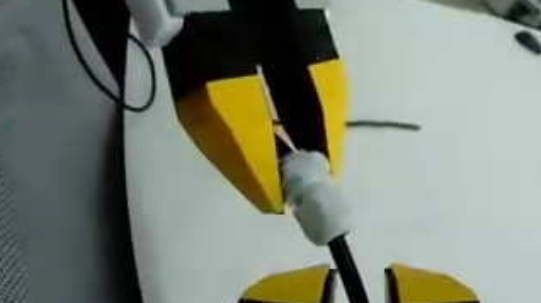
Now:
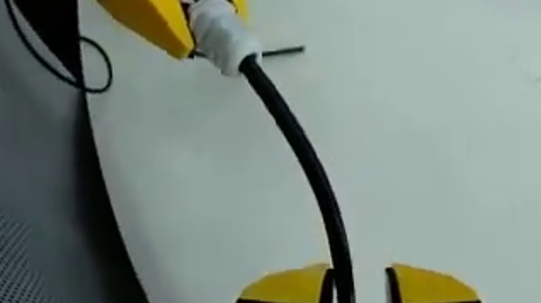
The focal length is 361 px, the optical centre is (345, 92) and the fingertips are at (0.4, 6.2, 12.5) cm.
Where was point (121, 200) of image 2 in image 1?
[140, 226]
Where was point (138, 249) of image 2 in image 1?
[148, 277]
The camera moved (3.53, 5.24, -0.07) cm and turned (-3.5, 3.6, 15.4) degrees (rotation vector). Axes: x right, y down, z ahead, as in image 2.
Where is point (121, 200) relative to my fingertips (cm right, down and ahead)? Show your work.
In image 1: (140, 226)
Lens distortion: too large to triangulate
Depth ≈ 24.0 cm
Right of the camera ≈ -18.0 cm
Down from the camera ≈ 8.7 cm
From the fingertips = (right, down, depth) - fingertips = (-18.0, 8.7, 24.0) - (0.4, 6.2, 12.5) = (-18.4, 2.5, 11.5) cm
Would the fingertips close on that exact spot? no
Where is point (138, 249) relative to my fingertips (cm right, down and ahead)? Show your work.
In image 1: (148, 277)
Lens distortion: too large to triangulate
Depth ≈ 21.6 cm
Right of the camera ≈ -15.3 cm
Down from the camera ≈ 11.6 cm
From the fingertips = (right, down, depth) - fingertips = (-15.3, 11.6, 21.6) - (0.4, 6.2, 12.5) = (-15.7, 5.4, 9.1) cm
Would the fingertips close on that exact spot? no
